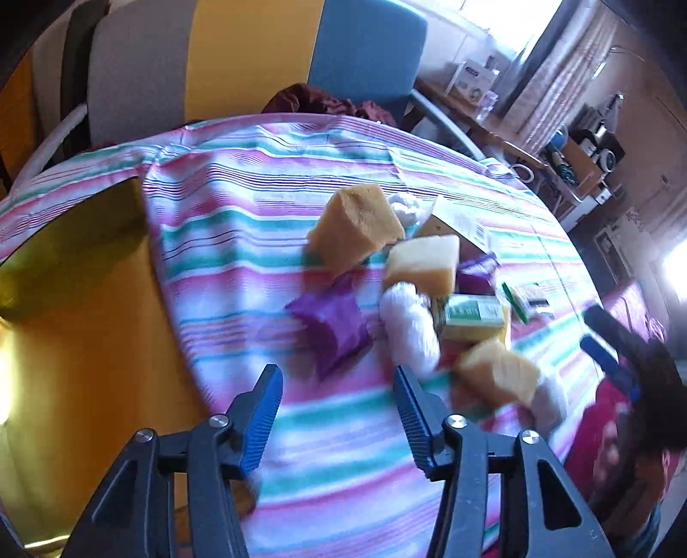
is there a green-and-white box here yes
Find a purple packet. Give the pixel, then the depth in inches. (331,324), 7.0 inches
